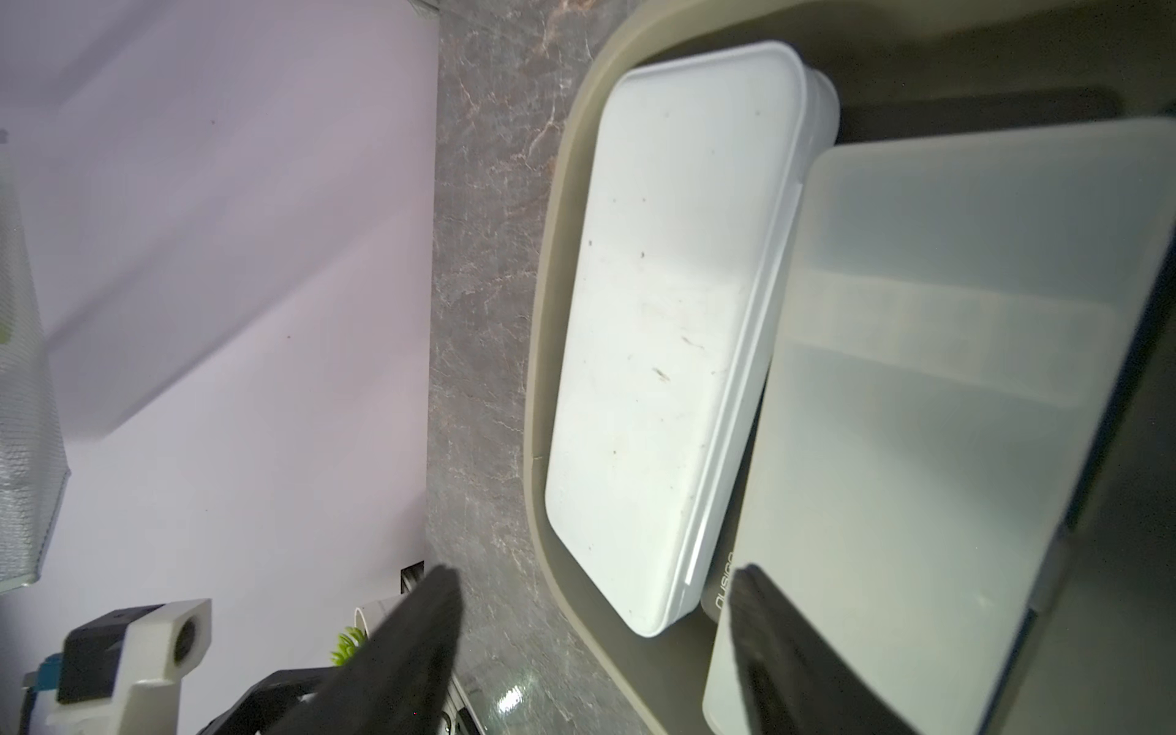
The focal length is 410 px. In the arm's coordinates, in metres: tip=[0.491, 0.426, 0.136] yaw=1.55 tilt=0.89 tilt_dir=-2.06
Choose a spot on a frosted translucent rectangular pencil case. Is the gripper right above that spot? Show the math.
Frosted translucent rectangular pencil case: at (923, 382)
Going straight down, the gripper lands at: (754, 496)
Error right in the picture ~ 0.046 m
Error up in the picture ~ 0.045 m
Picture right, in the arm's axes = (cos(yaw), sin(yaw)) = (cos(1.55), sin(1.55)) = (0.021, 1.000)
Picture up, in the arm's axes = (-sin(yaw), cos(yaw)) = (-1.000, 0.021)
Move = error right * picture right + error up * picture up = 0.046 * (0.021, 1.000) + 0.045 * (-1.000, 0.021) = (-0.044, 0.047) m
Goal = tip + move = (0.491, 0.426) + (-0.044, 0.047) = (0.447, 0.473) m
Length of the move = sqrt((-0.044)**2 + 0.047**2) = 0.064 m
Lined up (within 0.02 m)? 0.064 >= 0.02, so no
